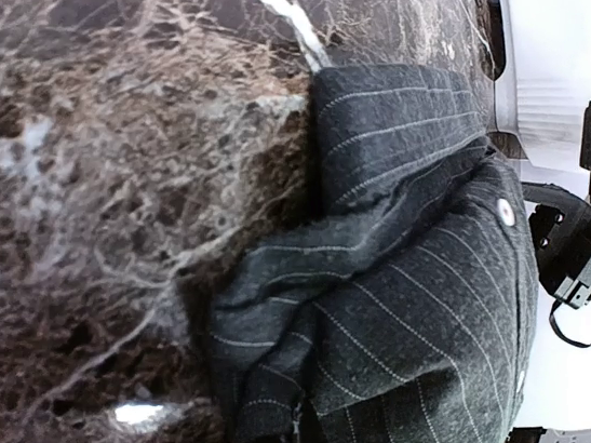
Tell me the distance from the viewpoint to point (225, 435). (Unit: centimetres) I'd say 8.7 centimetres.
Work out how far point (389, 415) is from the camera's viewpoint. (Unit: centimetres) The depth is 7.6 centimetres.
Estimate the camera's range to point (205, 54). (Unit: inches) 2.8 inches.
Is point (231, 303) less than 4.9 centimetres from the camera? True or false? False.
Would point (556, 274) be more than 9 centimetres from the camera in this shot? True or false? True.
